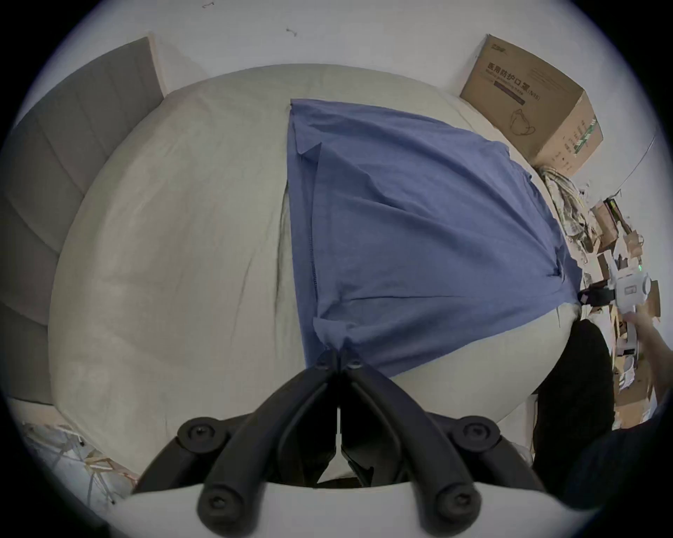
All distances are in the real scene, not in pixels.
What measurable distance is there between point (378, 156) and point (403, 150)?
0.184 feet

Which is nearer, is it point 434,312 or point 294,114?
point 434,312

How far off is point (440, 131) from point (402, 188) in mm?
251

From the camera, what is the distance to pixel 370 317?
7.26 inches

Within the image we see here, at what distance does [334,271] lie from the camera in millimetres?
193

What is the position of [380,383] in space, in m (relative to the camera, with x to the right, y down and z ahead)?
(0.018, 0.047, 0.072)

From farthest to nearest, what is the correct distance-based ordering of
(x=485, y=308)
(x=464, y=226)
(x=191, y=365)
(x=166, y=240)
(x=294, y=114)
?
(x=294, y=114) > (x=464, y=226) > (x=485, y=308) > (x=166, y=240) > (x=191, y=365)

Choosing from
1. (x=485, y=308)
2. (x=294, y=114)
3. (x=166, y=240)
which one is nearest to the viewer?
(x=166, y=240)

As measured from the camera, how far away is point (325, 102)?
31.7 centimetres

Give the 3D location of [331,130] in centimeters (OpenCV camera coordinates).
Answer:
(-0.9, -22.6, 27.1)

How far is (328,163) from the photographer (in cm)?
24.1

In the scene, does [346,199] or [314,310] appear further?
[346,199]

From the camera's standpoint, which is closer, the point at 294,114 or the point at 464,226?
the point at 464,226

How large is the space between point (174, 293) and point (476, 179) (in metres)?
0.461

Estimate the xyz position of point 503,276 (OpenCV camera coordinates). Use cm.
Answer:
(23.8, 1.0, 21.9)

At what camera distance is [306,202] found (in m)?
0.217

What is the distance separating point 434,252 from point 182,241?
0.286 metres

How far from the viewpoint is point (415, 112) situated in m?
0.378

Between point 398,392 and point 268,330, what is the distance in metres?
0.127

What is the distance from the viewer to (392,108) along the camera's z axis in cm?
36.3

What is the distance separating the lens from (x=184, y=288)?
0.518 ft

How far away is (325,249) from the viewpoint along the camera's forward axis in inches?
7.92

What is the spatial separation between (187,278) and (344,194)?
7.86 inches
